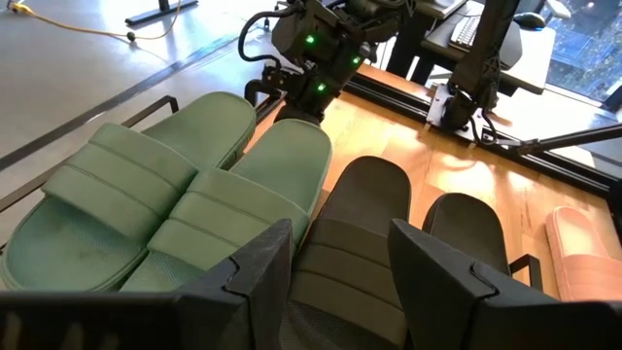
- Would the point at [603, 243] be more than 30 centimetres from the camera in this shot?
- yes
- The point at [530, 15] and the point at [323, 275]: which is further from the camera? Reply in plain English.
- In terms of distance to the camera, between the point at [530, 15] and the point at [323, 275] the larger belongs to the point at [530, 15].
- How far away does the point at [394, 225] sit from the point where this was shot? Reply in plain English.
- The point at [394, 225] lies at roughly 10.1 centimetres from the camera.
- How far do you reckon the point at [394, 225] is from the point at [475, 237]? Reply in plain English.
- In the real scene, the point at [394, 225] and the point at [475, 237] are separated by 22.3 centimetres, point to point.
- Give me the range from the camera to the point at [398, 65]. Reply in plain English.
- The point at [398, 65] appears at a camera distance of 100.3 centimetres.
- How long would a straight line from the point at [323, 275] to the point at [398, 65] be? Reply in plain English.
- The distance from the point at [323, 275] to the point at [398, 65] is 94.4 centimetres.
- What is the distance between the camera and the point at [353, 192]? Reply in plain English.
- The picture puts the point at [353, 192] at a depth of 27.8 centimetres.
